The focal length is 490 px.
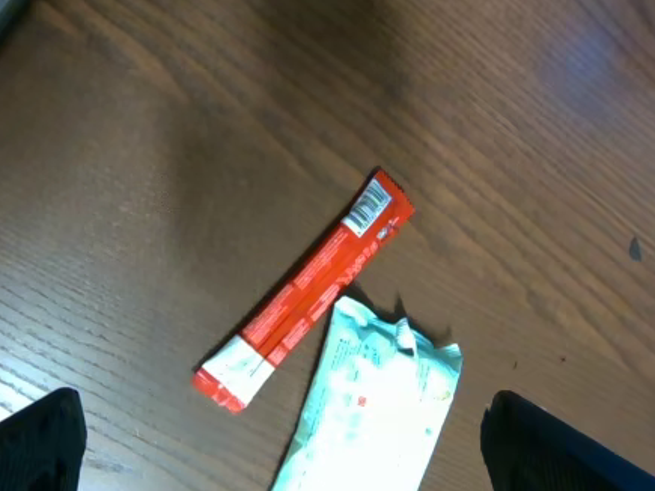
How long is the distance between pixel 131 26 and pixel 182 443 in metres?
0.218

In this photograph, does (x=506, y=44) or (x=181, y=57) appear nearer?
(x=181, y=57)

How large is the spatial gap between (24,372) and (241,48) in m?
0.199

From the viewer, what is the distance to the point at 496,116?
1.047 feet

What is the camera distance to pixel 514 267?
326 millimetres

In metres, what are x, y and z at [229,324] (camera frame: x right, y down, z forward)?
(-0.053, 0.043, 0.260)

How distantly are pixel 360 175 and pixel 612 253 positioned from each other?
0.195 m

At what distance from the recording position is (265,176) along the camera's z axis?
26.6 centimetres

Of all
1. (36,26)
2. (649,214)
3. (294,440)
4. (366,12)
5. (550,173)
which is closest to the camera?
(36,26)

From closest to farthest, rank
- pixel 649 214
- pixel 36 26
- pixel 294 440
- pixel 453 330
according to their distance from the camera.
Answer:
pixel 36 26 < pixel 294 440 < pixel 453 330 < pixel 649 214

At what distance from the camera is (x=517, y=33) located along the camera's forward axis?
32.4cm

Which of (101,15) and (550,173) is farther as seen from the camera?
(550,173)

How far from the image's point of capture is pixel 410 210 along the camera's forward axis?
0.289 meters

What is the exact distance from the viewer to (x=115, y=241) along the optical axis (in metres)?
0.238

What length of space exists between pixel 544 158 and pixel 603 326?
0.405ft

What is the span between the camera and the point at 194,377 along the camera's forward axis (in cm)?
25.3

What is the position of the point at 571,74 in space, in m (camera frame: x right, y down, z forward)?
(0.161, -0.114, 0.340)

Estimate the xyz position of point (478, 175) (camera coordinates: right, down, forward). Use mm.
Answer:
(93, -44, 315)

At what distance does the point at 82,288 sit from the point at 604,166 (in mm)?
341

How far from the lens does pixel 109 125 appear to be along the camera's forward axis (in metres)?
0.236

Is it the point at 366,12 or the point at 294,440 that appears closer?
the point at 294,440

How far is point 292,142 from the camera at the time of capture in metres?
0.271

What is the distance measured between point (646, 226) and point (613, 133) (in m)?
0.071
